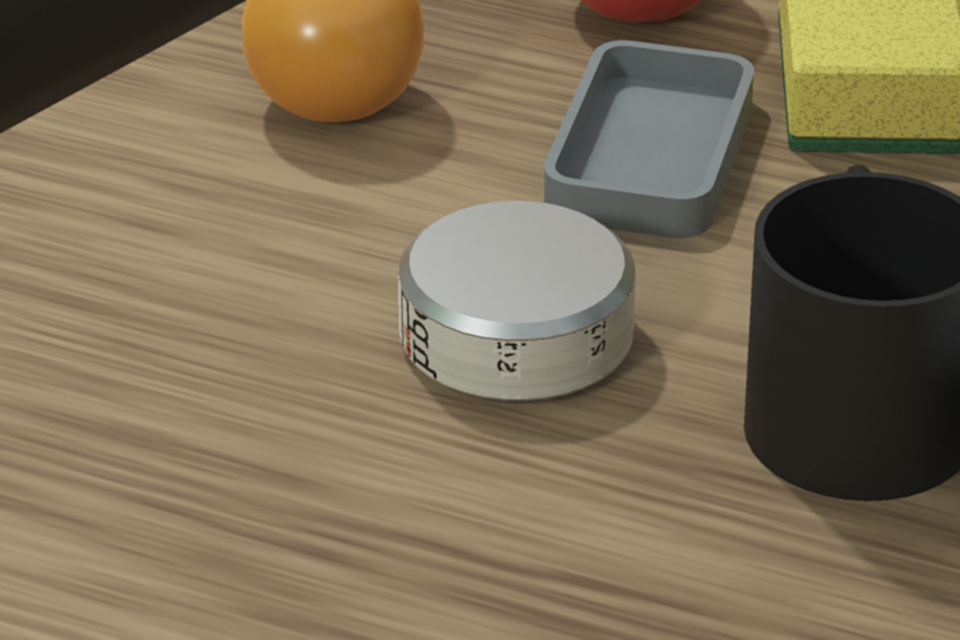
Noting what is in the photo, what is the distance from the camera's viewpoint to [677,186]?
129.4 centimetres

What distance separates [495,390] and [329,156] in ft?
0.581

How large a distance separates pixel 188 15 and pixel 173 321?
609 mm

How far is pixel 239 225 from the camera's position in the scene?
50.32 inches

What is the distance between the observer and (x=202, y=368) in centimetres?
120.3

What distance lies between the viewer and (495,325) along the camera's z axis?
1166mm

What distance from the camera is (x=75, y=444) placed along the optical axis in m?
1.167

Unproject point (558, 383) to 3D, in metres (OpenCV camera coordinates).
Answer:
(0.028, 0.022, 1.179)

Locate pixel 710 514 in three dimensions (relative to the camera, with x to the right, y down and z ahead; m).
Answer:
(0.078, 0.066, 1.135)

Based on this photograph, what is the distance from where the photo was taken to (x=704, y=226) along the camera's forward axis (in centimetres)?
127.2

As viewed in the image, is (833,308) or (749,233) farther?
(749,233)

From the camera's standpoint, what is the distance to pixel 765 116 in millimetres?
1341

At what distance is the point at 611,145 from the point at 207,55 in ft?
0.591

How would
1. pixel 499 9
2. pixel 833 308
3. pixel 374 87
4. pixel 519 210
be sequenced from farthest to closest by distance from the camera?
pixel 499 9 → pixel 374 87 → pixel 519 210 → pixel 833 308

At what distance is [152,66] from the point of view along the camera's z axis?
1373 mm

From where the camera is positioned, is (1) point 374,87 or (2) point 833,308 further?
(1) point 374,87

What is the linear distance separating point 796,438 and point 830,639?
8.3cm

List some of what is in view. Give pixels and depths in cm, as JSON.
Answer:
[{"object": "can", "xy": [516, 301], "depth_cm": 117.6}]
